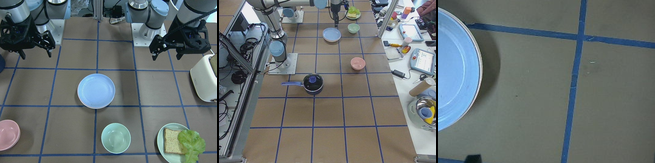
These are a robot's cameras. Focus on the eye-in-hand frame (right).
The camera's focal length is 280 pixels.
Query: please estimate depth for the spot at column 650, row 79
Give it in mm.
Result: 474
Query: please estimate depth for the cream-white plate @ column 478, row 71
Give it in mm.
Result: 447
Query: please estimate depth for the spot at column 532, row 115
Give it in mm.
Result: 490
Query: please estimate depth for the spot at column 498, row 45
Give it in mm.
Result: 467
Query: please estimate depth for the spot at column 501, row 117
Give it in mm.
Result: 492
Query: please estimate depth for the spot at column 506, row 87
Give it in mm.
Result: 481
